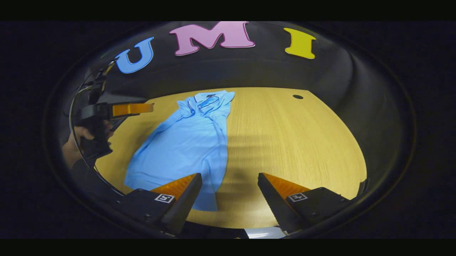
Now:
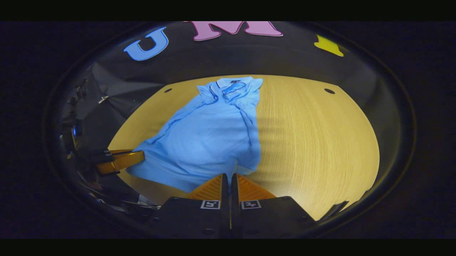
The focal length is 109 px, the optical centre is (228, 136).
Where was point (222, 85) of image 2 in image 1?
[199, 100]
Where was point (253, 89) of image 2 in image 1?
[225, 102]
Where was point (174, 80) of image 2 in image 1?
[156, 95]
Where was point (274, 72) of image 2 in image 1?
[247, 83]
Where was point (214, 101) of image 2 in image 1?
[191, 115]
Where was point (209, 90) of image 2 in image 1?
[187, 105]
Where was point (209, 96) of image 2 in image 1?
[187, 110]
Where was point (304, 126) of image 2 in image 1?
[271, 129]
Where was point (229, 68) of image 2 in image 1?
[205, 83]
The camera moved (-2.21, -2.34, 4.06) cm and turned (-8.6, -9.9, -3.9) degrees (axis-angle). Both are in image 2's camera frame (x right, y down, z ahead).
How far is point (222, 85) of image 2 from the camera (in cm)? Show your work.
In image 1: (199, 100)
Lens distortion: too large to triangulate
Depth by eye ≈ 43.5 cm
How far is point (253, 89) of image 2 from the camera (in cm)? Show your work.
In image 1: (225, 102)
Lens distortion: too large to triangulate
Depth by eye ≈ 36.4 cm
